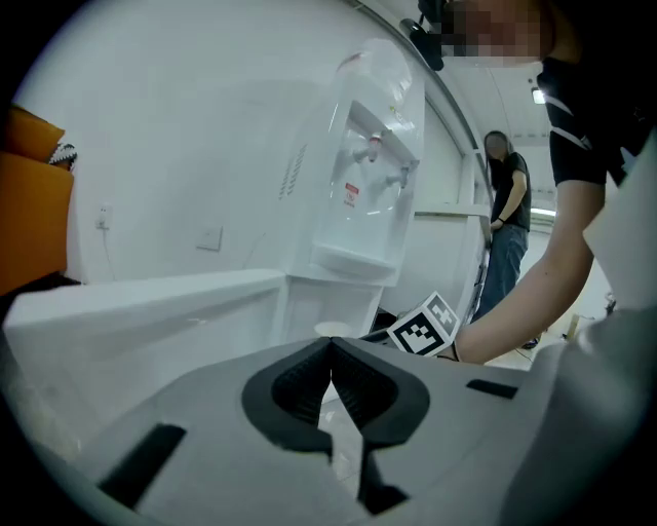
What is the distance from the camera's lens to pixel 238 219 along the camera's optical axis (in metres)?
0.508

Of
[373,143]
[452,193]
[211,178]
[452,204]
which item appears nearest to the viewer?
[373,143]

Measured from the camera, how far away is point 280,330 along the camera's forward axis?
250 mm

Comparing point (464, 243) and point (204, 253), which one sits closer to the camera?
point (204, 253)

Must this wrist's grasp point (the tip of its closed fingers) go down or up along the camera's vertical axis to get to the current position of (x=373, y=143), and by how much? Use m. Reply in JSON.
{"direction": "up", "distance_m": 0.274}

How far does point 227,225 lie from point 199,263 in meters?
0.174

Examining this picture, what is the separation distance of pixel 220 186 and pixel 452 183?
8.412ft

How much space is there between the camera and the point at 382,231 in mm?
360

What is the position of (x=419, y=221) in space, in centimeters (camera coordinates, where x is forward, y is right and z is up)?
(74.3, 48.0, 21.7)

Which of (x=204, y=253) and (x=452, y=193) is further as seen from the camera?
(x=452, y=193)

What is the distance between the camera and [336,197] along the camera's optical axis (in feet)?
0.904

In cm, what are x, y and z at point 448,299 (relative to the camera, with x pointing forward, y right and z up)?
(57.1, 52.0, -16.4)

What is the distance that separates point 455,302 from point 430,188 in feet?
4.279

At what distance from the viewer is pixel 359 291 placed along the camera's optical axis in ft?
1.257

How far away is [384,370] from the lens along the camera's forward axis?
0.206 ft

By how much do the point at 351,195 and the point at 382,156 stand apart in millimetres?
140

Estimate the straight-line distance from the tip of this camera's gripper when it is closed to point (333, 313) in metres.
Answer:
0.271

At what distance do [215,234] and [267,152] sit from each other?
36.6cm

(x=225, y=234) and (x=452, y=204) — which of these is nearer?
(x=225, y=234)

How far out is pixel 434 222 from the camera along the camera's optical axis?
2.195 feet

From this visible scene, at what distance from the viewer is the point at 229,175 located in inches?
17.97

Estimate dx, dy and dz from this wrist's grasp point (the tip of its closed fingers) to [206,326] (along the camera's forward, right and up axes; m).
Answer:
(0.026, -0.140, -0.016)

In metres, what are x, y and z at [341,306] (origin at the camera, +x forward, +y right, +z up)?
(0.375, 0.030, -0.111)

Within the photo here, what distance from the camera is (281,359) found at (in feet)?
0.246

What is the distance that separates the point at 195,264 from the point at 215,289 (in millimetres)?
501

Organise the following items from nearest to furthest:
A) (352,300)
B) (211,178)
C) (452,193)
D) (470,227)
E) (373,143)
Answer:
(373,143), (352,300), (211,178), (470,227), (452,193)

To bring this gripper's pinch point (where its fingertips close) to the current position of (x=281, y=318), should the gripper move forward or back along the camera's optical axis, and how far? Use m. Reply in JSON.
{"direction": "forward", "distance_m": 0.136}
